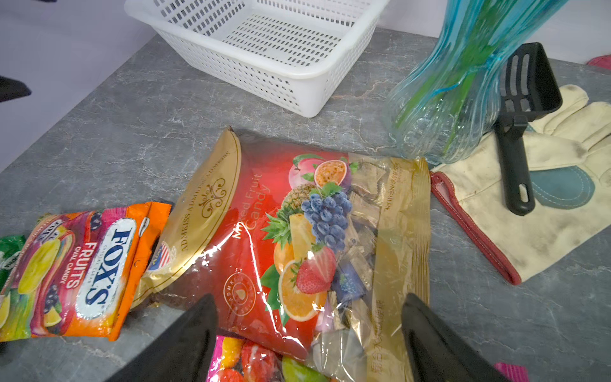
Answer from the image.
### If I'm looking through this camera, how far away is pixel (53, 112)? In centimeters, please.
Roughly 41.3 cm.

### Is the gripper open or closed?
The gripper appears to be open.

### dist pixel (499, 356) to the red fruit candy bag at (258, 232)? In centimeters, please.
My estimate is 23.2 cm.

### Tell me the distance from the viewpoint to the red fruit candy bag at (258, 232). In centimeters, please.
Estimated at 19.1 cm.

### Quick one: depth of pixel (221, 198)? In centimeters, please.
That's 20.6 cm.

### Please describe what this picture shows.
The picture shows several bags of fruit-themed candy on a grey surface, with a white plastic basket, a blue glass vase, a black utensil and a pale glove nearby.

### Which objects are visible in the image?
Candy bags, white basket, blue glass vase, black slotted utensil, work glove.

